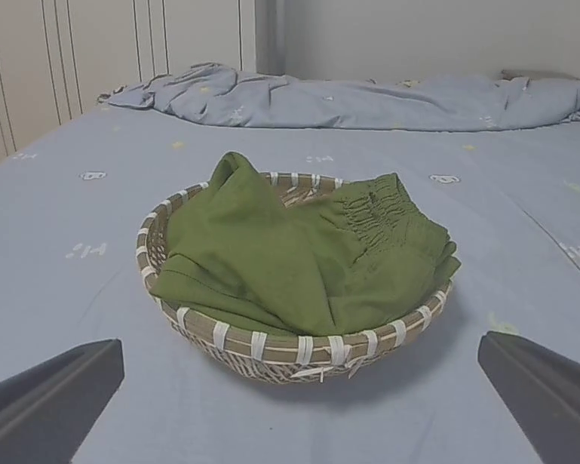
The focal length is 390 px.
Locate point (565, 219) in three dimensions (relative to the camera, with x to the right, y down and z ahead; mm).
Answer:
(407, -4, 506)

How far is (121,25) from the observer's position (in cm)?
125.5

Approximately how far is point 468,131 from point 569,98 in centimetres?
42.4

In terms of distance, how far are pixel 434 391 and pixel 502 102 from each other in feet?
2.921

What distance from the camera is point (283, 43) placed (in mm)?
1737

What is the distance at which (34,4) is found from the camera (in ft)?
3.934

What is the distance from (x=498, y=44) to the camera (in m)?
1.678

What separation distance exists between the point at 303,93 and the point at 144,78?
0.746 metres

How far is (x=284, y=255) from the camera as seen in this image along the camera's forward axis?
28.5cm

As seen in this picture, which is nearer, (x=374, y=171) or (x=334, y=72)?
(x=374, y=171)

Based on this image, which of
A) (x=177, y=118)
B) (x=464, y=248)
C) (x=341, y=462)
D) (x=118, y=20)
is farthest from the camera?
(x=118, y=20)

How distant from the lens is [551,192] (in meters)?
0.579

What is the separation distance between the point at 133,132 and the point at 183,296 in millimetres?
749

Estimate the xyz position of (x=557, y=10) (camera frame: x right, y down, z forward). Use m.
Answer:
(1.416, -1.100, 1.553)

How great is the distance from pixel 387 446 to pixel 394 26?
1.862 metres

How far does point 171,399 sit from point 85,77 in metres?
1.493

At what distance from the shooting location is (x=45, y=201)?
0.571 meters

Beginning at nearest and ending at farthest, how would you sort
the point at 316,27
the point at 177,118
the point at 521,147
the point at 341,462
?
the point at 341,462 < the point at 521,147 < the point at 177,118 < the point at 316,27

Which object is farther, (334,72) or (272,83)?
(334,72)

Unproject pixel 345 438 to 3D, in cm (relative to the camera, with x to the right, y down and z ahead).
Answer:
(3.9, 15.0, 27.0)

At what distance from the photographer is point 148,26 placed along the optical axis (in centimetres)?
125.8

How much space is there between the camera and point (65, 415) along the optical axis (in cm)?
7.6

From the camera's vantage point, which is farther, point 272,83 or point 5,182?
point 272,83
